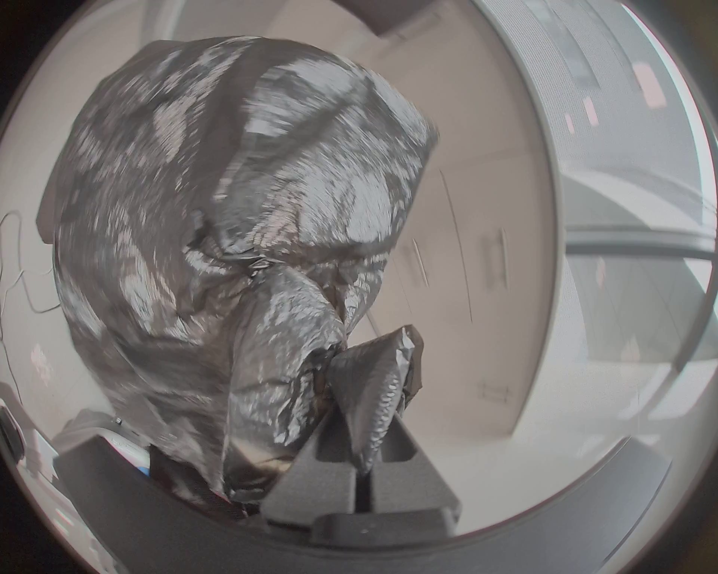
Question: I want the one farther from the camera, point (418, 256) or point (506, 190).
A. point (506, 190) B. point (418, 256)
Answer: B.

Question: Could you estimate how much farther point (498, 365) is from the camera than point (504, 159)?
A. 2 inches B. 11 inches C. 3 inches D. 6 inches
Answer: B.

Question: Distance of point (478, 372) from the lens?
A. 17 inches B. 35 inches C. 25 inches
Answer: C.

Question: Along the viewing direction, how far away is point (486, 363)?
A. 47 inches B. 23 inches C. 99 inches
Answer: B.

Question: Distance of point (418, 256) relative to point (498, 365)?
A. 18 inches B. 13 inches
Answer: A.

